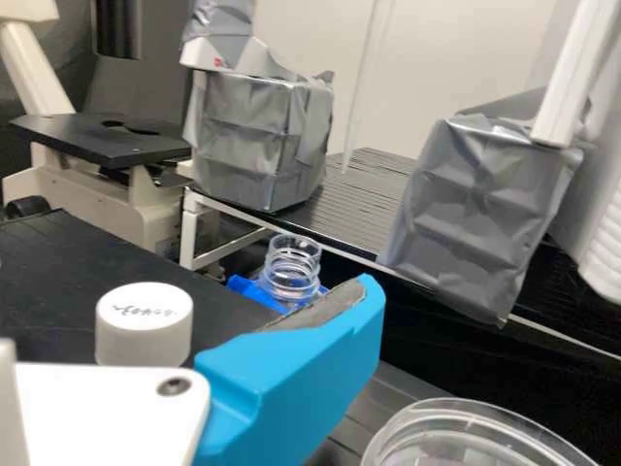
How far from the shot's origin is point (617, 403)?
455mm

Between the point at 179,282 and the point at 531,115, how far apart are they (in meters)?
0.277

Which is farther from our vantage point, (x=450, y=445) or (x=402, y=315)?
(x=402, y=315)

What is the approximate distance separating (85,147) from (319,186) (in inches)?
9.82

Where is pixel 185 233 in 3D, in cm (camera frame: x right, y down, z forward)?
(-12.8, 0.0, 43.4)

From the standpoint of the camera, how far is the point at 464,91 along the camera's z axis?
3.135 ft

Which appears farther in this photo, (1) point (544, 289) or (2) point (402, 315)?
(2) point (402, 315)

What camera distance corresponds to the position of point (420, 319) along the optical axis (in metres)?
0.531

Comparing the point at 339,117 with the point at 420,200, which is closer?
the point at 420,200

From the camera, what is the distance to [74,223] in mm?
306

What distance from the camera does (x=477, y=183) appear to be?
0.867 ft

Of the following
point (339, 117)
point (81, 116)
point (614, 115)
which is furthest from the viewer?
point (339, 117)

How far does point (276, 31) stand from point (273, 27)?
0.013 meters

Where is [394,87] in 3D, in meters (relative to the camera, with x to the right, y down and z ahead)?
(0.203, -0.353, 1.026)

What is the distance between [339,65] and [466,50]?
11.98 inches

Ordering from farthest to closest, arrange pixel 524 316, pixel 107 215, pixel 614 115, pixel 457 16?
pixel 457 16 → pixel 107 215 → pixel 524 316 → pixel 614 115

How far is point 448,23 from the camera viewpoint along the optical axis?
94.2 centimetres

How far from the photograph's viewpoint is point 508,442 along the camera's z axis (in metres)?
0.172

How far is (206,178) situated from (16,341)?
0.232 metres

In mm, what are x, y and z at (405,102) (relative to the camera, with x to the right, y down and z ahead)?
(227, -316, 1020)

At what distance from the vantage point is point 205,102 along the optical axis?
1.243 ft

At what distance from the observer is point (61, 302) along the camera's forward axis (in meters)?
0.218

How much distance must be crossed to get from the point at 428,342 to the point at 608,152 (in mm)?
302
